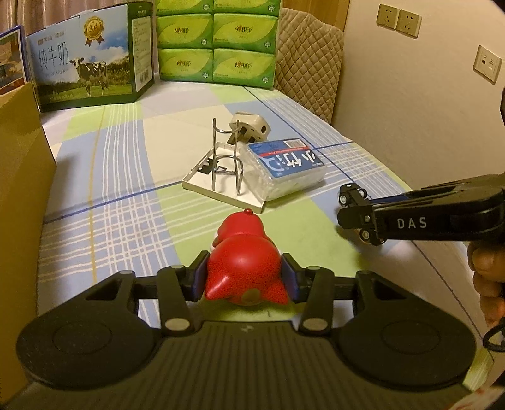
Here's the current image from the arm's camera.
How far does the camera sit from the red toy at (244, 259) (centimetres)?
12.2 cm
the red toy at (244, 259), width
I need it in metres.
0.041 m
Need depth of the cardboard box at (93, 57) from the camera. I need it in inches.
12.0 in
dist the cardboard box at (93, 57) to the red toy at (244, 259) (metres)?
0.443 m
